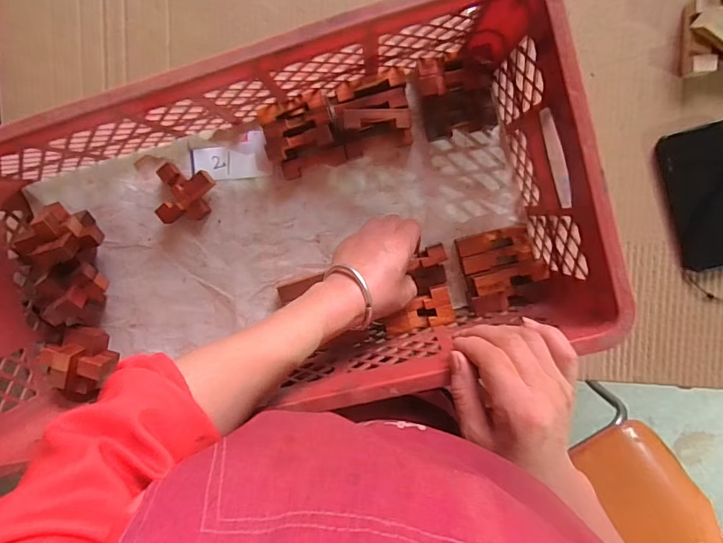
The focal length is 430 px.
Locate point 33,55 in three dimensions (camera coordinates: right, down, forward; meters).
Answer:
(-0.440, -0.288, 0.520)

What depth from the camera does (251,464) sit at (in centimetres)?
23.2

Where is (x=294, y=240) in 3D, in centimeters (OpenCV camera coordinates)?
(-8.7, -4.1, 54.0)

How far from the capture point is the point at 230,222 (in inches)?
21.28

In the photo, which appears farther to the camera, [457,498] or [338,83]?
[338,83]

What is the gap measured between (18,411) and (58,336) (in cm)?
9.8

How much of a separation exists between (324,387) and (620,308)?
26.0 cm

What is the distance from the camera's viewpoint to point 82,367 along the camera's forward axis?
0.52 m

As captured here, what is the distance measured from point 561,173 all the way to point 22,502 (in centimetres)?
45.6

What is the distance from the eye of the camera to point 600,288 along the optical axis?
38.9cm

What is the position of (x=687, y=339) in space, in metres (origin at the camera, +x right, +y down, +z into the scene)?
(0.384, 0.077, 0.555)

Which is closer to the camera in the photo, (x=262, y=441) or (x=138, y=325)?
(x=262, y=441)

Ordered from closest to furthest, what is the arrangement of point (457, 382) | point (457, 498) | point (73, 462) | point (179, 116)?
1. point (457, 498)
2. point (73, 462)
3. point (457, 382)
4. point (179, 116)

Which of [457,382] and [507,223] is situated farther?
[507,223]

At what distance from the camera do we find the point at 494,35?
449 millimetres

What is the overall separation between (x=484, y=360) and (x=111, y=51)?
23.10 inches

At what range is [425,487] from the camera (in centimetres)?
22.1

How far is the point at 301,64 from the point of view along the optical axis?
39.9 centimetres

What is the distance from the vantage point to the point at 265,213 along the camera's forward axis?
53.7cm

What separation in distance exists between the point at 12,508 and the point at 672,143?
2.187 ft

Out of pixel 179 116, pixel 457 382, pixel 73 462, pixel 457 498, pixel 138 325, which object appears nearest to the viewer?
pixel 457 498

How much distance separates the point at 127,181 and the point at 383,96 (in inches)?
13.68

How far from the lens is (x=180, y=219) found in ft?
1.74
